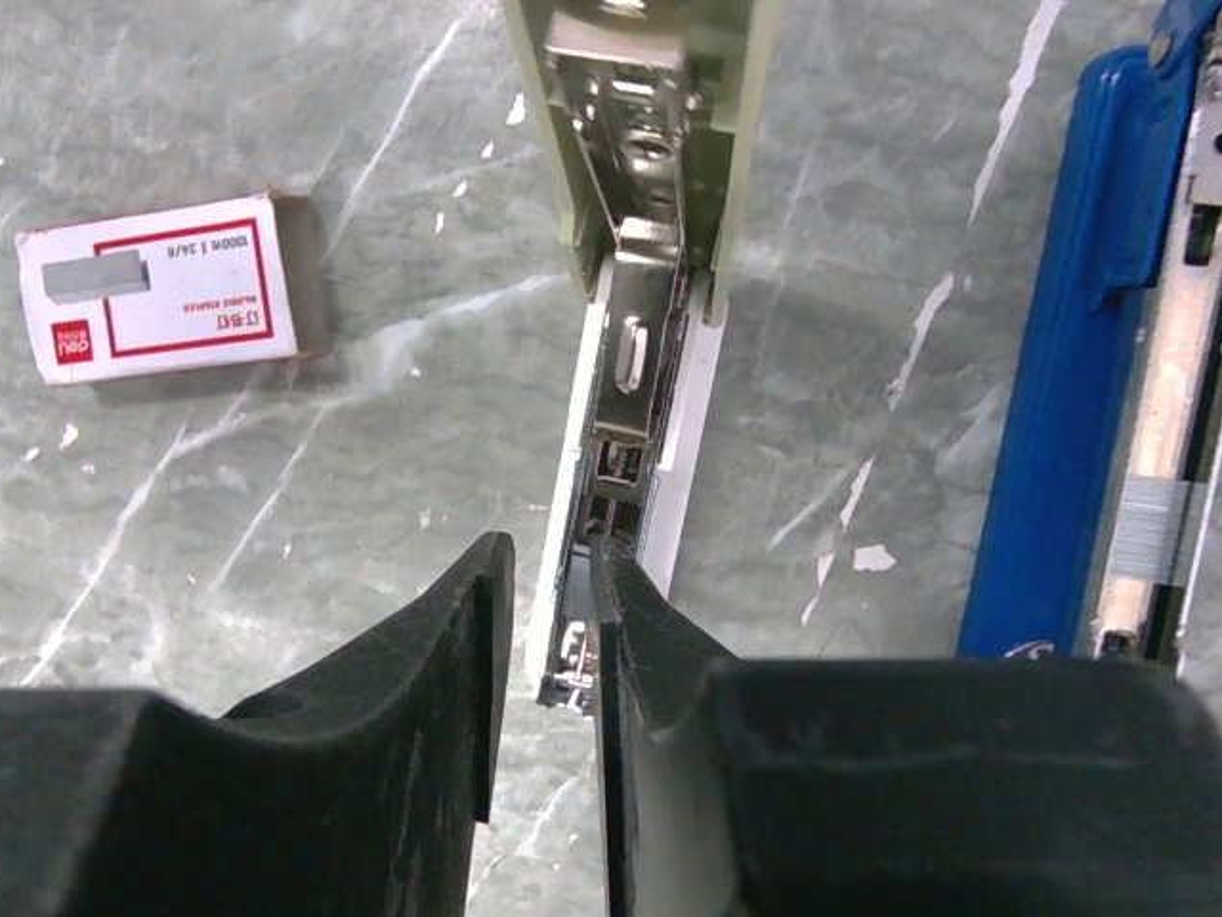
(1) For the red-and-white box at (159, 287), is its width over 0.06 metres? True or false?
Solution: false
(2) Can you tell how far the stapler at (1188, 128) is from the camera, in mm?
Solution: 140 millimetres
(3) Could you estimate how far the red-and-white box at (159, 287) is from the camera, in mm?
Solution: 190 millimetres
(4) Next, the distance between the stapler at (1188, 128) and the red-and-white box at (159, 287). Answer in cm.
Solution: 20.8 centimetres
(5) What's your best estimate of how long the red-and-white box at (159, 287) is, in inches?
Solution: 2.8 inches
